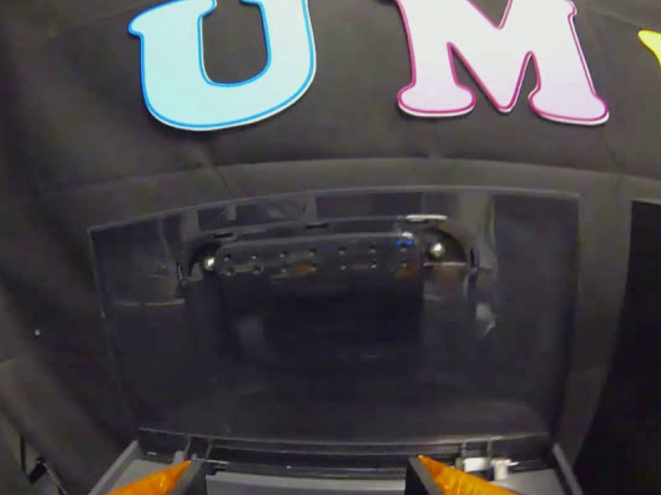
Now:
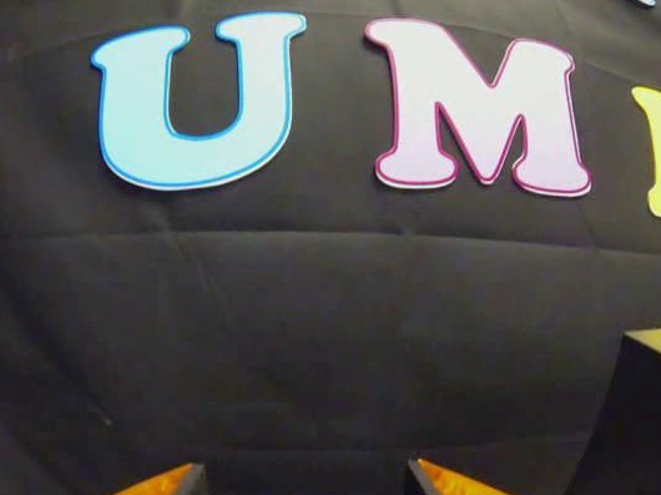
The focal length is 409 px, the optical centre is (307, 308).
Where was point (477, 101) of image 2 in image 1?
[486, 40]
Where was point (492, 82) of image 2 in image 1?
[498, 24]
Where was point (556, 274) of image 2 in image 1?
[584, 199]
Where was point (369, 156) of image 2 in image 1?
[390, 90]
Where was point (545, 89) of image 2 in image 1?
[551, 29]
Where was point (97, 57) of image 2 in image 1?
[134, 27]
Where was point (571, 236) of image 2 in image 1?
[595, 161]
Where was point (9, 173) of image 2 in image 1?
[59, 132]
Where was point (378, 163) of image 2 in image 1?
[399, 96]
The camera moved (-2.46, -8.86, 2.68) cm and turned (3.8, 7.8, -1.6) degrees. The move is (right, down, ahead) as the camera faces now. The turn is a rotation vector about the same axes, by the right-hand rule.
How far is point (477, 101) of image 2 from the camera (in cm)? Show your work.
Same point in image 1: (486, 40)
Lens distortion: too large to triangulate
Estimated depth ≈ 48.8 cm
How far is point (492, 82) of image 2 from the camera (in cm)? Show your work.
Same point in image 1: (498, 24)
Lens distortion: too large to triangulate
Estimated depth ≈ 47.9 cm
